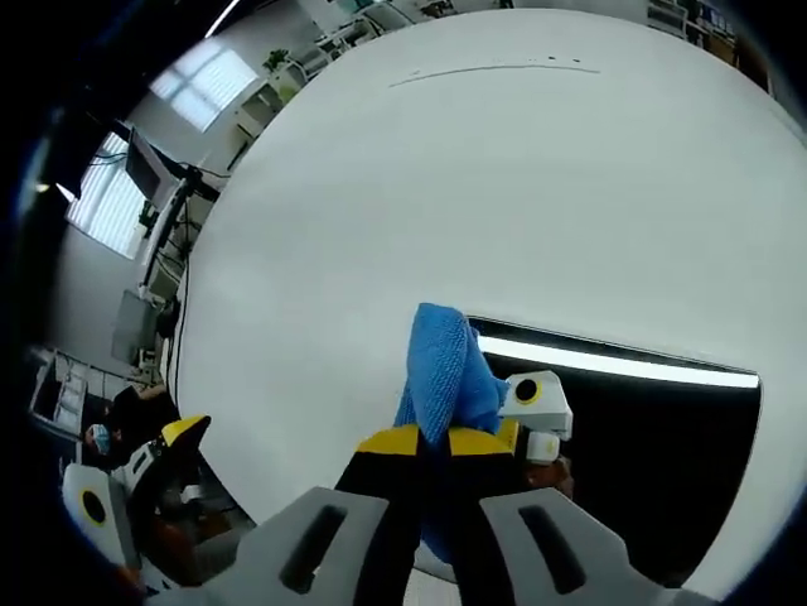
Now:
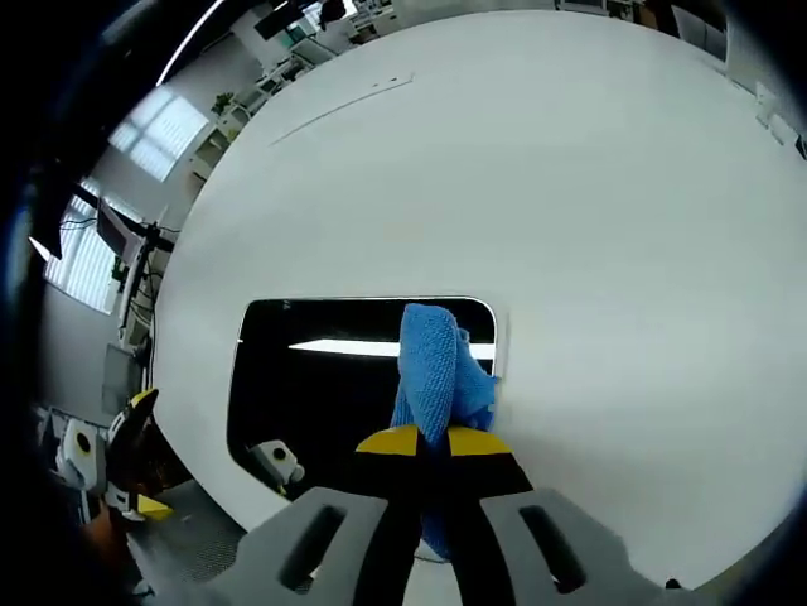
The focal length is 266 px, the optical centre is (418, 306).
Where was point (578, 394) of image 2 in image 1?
out of view
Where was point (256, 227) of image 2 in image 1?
[416, 186]
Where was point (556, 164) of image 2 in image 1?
[768, 252]
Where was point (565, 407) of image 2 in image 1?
out of view
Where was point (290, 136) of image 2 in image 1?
[426, 82]
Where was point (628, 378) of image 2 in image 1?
out of view
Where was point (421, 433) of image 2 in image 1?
on the gripper
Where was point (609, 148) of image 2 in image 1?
out of view
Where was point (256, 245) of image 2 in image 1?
[427, 214]
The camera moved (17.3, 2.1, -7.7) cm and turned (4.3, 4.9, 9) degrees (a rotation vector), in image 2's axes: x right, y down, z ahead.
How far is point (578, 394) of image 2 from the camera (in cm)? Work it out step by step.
Same point in image 1: out of view, so can't triangulate
Depth by eye ≈ 11.1 cm
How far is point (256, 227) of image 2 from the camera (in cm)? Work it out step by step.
Same point in image 1: (416, 186)
Lens distortion: too large to triangulate
Depth by eye ≈ 28.1 cm
